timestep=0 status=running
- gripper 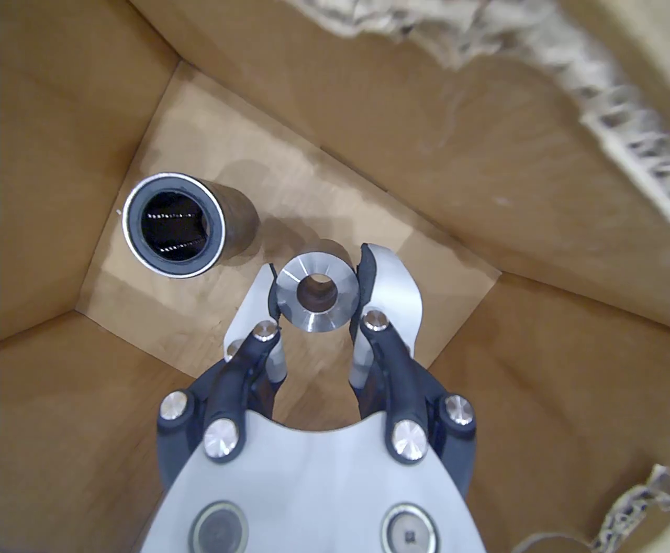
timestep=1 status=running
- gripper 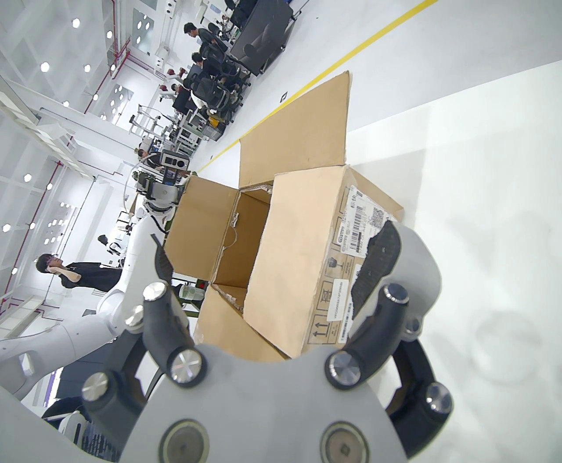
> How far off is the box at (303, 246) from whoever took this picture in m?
0.257 meters
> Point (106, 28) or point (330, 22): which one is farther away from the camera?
point (106, 28)
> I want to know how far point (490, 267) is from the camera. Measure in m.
0.224 meters
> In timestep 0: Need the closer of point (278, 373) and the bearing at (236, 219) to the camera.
point (278, 373)
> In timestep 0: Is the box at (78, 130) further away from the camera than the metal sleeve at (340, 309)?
yes
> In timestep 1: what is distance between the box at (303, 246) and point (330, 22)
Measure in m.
3.114 meters
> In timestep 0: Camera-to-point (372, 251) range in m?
0.105 meters
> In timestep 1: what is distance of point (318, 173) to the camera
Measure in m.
0.271 meters
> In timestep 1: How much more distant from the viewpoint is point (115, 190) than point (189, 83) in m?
2.173 meters
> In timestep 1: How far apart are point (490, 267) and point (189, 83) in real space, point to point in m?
4.619 meters
